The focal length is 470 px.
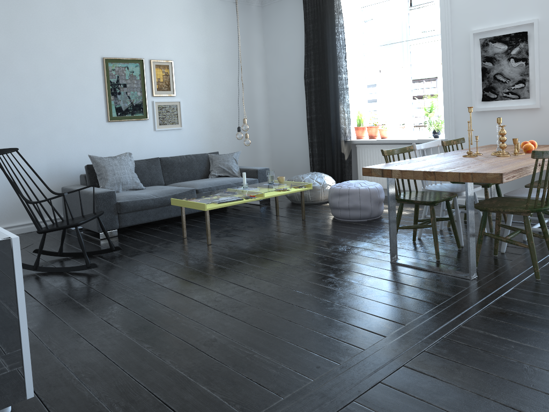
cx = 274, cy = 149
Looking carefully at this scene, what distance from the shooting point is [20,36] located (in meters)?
5.34

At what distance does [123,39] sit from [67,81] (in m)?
0.93

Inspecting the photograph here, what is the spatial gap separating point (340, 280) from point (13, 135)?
4109 mm

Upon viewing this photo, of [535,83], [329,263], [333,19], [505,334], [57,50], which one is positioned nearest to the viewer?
[505,334]

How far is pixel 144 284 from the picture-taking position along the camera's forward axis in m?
3.35

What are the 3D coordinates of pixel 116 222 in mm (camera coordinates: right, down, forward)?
(-1644, 754, 4900)

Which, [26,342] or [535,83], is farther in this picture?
[535,83]

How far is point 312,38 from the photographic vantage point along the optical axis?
6.79 m

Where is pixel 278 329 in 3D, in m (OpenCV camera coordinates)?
(0.02, 0.95, 2.49)

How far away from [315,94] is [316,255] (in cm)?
345

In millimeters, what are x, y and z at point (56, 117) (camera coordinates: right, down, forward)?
(-2585, -379, 5600)

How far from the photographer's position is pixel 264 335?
2.44 meters

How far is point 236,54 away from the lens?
740 centimetres

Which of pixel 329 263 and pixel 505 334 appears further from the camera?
pixel 329 263

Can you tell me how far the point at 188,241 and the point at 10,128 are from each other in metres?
2.52

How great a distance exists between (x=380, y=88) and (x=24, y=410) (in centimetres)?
581

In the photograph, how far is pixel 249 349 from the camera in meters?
2.30

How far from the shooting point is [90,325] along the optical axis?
106 inches

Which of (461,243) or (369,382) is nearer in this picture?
(369,382)

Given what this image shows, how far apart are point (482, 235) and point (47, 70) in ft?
16.2

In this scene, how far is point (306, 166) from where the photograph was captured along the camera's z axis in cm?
731

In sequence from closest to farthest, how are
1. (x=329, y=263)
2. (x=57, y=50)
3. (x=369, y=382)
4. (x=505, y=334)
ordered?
(x=369, y=382) < (x=505, y=334) < (x=329, y=263) < (x=57, y=50)

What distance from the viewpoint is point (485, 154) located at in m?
3.97
